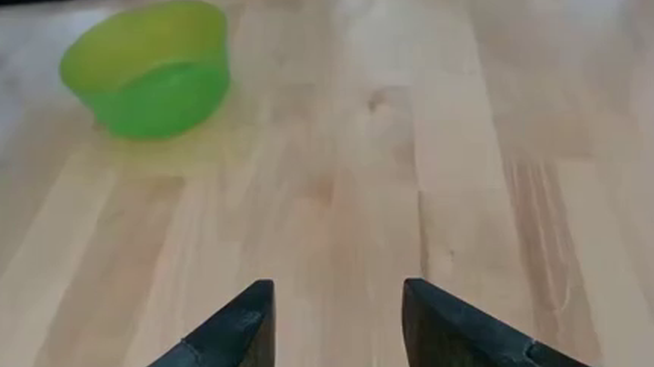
Q1. What's the distance to the lime green bowl at [147, 65] from the camera position, in cm? A rough figure will do.
A1. about 39 cm

Q2. Of the spot at pixel [586, 320] and the spot at pixel [307, 264], which lies nearer to the camera?
A2. the spot at pixel [586, 320]

Q3. Tell me how far into the scene the spot at pixel [308, 278] sits, measured from the camera. [cm] A rough figure will do.
A3. about 24 cm

Q4. Let me check the distance from the spot at pixel [586, 320] to the lime green bowl at [147, 65]. [cm] A rough figure will do.
A4. about 34 cm

Q5. Can you estimate how far the spot at pixel [401, 155] is from the spot at pixel [307, 264], in cm? A rough figure will do.
A5. about 9 cm

Q6. Checking: how far is the spot at pixel [496, 205] from the spot at pixel [122, 200], in cm? A rough figure will do.
A6. about 22 cm

Q7. How far from the camera would you say the spot at pixel [496, 205] is, in cm? A rough figure will do.
A7. about 26 cm

